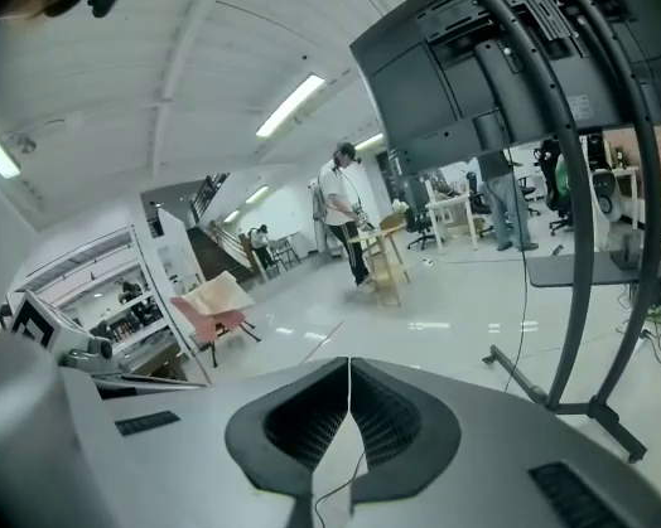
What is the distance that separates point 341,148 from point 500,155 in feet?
6.04

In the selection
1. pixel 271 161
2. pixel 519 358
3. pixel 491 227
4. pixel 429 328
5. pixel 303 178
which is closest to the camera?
pixel 519 358

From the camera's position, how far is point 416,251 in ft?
10.10

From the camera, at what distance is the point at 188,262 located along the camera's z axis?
4.22 meters

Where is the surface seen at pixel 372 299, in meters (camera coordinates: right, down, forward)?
(0.469, 0.399, 2.079)

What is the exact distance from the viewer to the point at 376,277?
193.5 centimetres

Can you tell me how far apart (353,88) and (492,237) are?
322.5 cm

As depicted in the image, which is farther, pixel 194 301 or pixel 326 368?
pixel 194 301

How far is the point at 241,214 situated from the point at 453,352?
5.40 metres

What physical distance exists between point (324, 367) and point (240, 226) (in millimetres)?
5586

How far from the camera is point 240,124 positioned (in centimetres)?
242.5

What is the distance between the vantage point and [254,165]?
3629mm

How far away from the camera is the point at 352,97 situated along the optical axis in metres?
2.61

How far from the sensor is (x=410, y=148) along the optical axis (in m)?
0.54

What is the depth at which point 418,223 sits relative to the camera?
318.7 cm

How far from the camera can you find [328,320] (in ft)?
6.49

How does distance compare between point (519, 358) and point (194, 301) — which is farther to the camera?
point (194, 301)

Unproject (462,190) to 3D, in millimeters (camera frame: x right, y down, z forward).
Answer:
(1782, -1018, 2155)

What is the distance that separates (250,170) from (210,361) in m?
3.58

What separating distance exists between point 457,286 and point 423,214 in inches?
79.50

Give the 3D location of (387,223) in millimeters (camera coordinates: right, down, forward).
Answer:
(509, -364, 1635)

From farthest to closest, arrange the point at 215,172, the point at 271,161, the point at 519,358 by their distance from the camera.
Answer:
the point at 271,161 > the point at 215,172 > the point at 519,358

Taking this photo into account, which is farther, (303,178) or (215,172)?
(303,178)
